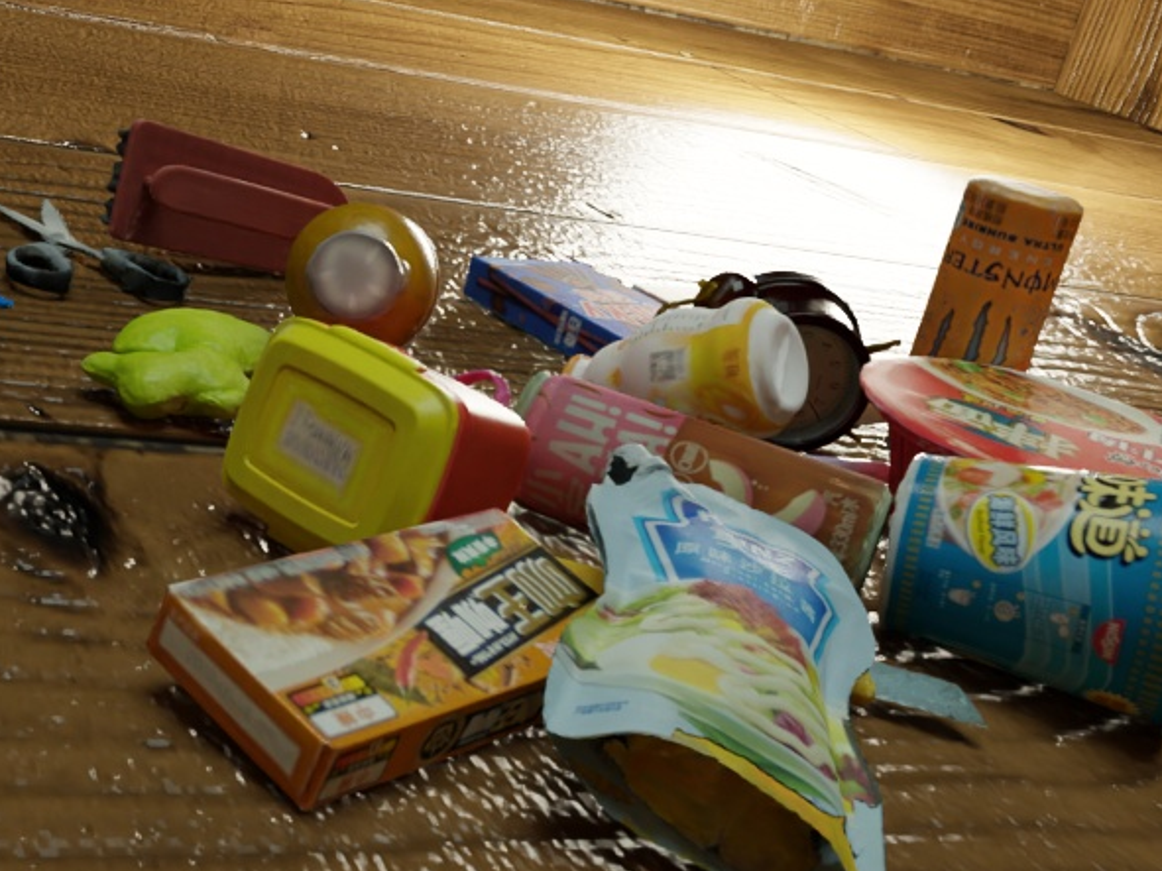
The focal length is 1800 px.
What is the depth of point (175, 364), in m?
0.755
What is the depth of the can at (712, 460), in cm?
71.2
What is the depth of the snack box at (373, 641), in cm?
55.6
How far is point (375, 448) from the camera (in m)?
0.615
